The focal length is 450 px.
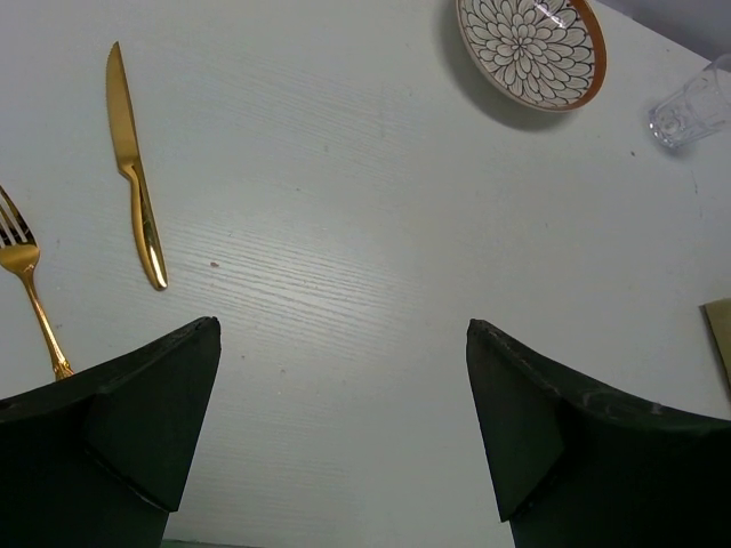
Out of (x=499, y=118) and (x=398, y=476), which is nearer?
(x=398, y=476)

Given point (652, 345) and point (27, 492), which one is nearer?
point (27, 492)

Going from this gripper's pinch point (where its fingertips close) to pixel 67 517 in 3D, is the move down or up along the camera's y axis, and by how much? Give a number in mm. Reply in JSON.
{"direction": "down", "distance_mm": 24}

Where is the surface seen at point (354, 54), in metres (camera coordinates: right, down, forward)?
(-0.002, -0.230, 0.458)

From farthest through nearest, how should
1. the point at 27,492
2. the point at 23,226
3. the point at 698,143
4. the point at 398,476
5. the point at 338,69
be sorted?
the point at 698,143 > the point at 338,69 > the point at 398,476 > the point at 23,226 > the point at 27,492

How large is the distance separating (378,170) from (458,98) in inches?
5.46

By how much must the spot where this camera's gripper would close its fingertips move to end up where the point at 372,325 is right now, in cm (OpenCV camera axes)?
(2.0, 2.6, 25.3)

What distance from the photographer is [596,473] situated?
6.7cm

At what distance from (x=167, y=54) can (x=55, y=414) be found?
1.343 ft

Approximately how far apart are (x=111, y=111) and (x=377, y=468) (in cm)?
37.1

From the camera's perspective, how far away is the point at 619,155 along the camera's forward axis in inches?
21.90

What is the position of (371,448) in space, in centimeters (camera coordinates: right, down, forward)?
(1.3, 14.5, 38.1)

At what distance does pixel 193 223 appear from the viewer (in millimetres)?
372

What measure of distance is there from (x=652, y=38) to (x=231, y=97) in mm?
609

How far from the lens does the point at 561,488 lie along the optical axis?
3.12 inches

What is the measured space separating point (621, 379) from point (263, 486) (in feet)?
1.272

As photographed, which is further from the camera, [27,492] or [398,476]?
[398,476]

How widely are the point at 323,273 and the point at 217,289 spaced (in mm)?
91

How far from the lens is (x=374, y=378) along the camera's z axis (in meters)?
0.393

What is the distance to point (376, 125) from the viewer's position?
0.448 meters

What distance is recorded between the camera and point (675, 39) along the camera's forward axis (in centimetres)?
66.1

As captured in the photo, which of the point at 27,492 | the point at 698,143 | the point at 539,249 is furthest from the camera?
the point at 698,143

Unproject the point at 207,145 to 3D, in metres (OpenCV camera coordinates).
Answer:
(-0.130, -0.116, 0.388)

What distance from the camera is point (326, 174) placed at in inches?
16.50

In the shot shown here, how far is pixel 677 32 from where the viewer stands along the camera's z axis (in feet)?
2.139

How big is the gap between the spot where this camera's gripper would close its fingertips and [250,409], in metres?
0.239

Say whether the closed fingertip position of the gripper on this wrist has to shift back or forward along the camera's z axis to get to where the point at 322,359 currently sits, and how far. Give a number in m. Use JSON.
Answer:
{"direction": "forward", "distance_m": 0.233}
